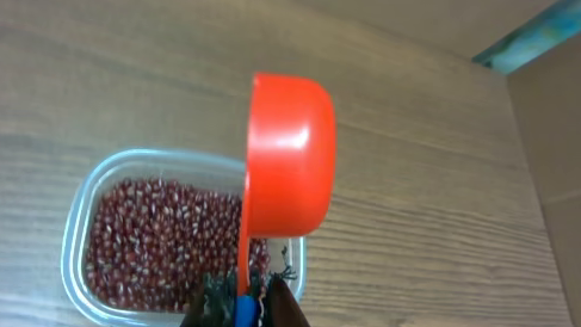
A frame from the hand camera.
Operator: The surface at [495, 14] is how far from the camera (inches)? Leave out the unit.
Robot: 20.1
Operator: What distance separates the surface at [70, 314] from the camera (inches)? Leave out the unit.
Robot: 10.4
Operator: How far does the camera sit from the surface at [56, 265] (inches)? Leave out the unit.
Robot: 10.7
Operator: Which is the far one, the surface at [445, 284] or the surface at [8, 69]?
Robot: surface at [445, 284]
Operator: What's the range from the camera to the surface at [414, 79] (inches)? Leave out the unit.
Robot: 20.4
